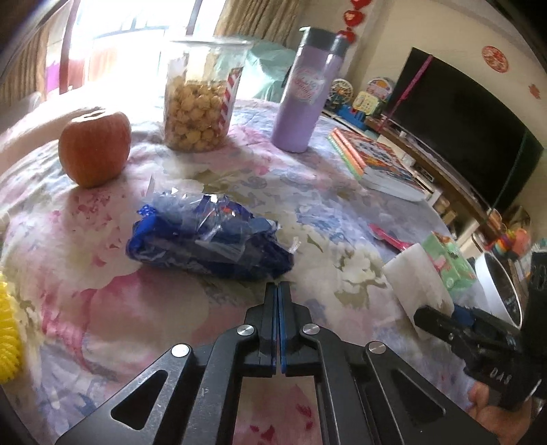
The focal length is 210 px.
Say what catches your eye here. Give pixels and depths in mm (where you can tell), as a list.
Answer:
- crumpled blue snack wrapper (209,240): 114 mm
- popcorn jar (202,99): 189 mm
- white bin (499,291)
- yellow spiky ball (9,335)
- purple flask (306,92): 226 mm
- apple (94,147)

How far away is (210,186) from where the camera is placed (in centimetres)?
20.5

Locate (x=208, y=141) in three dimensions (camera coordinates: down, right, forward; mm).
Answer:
(-119, -81, 234)

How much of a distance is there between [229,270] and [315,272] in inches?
2.83

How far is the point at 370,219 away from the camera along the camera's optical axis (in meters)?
0.244

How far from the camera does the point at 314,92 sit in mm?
227

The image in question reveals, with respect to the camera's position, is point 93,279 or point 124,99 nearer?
point 93,279

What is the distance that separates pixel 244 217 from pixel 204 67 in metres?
0.176

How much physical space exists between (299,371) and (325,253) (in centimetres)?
12.9

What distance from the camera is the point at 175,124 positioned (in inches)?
8.17

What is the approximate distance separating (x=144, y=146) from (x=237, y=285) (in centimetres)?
22.8

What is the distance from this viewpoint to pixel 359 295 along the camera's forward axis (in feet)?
0.538

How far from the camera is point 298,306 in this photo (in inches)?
3.97

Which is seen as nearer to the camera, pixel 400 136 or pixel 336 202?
pixel 336 202

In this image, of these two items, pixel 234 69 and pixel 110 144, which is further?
pixel 234 69

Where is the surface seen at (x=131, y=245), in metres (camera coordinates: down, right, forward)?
(0.003, -0.084, 0.106)

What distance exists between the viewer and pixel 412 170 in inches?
42.66

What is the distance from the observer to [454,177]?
954mm
